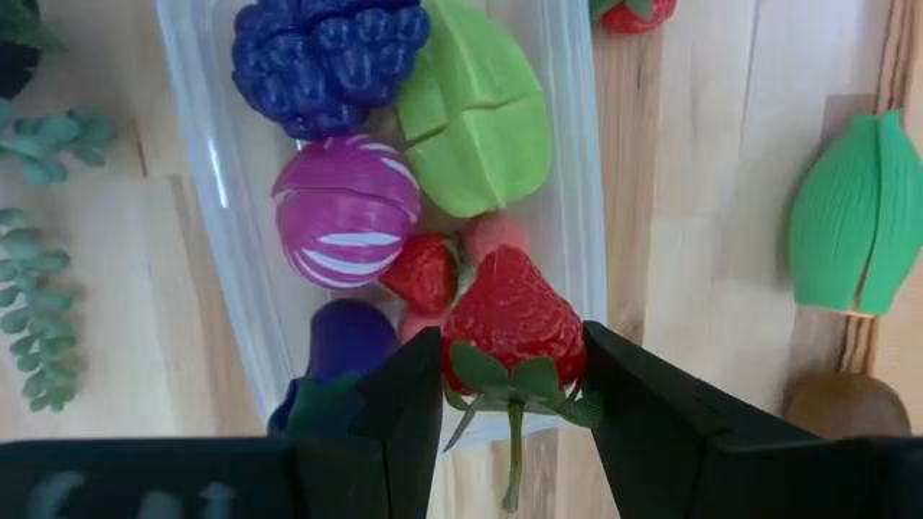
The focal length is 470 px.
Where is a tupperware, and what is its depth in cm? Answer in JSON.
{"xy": [555, 209], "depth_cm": 18.3}
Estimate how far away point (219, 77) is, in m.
0.14
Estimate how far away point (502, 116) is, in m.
0.15
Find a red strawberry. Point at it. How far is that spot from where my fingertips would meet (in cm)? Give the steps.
Where the fingertips would meet: at (509, 345), depth ≈ 11.0 cm
Red strawberry: at (421, 278), depth ≈ 17.3 cm
Forward = object depth − fingertip depth = 17.3 − 11.0 = 6.3 cm
Right of the fingertips ≈ -2.7 cm
Down from the fingertips ≈ -1.4 cm
Straight-line distance = √(forward² + right² + down²) = √(6.3² + (-2.7)² + (-1.4)²) = 7.0 cm
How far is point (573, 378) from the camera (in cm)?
9.2
